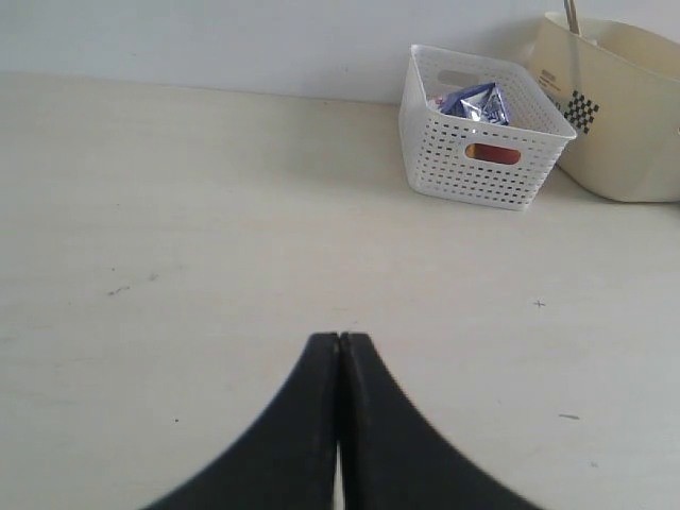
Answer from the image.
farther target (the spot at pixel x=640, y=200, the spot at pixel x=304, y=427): the spot at pixel x=640, y=200
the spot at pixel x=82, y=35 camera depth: 56.1cm
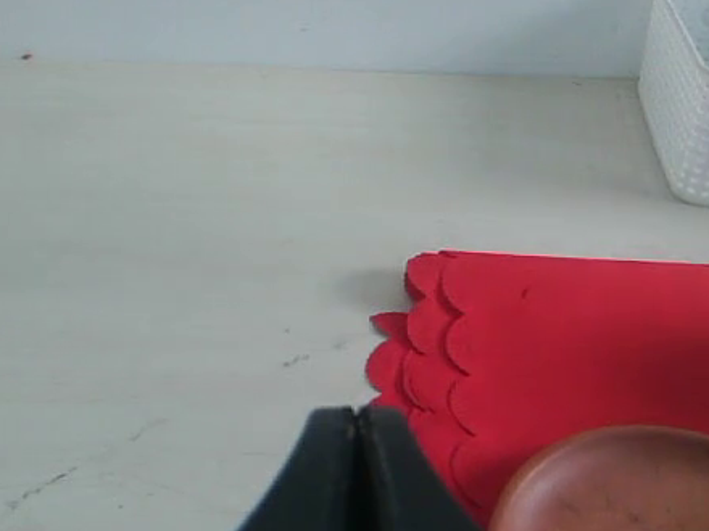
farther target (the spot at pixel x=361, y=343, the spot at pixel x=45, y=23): the spot at pixel x=45, y=23
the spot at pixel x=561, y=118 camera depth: 58.5cm
